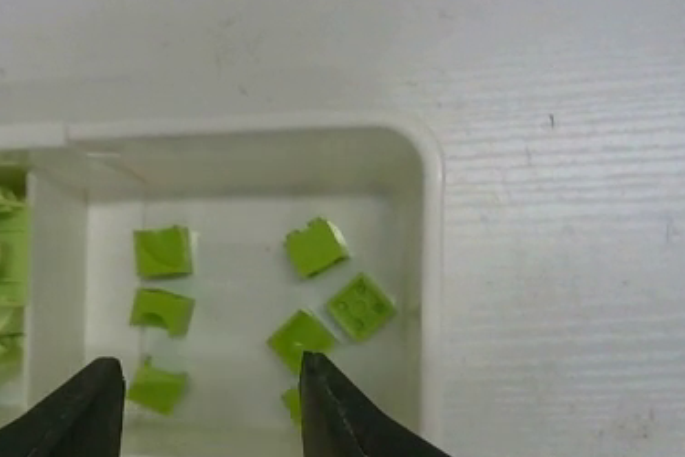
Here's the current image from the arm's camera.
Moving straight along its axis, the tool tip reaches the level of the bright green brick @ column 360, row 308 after 56 millimeters.
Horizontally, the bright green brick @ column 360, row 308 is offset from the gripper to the right.
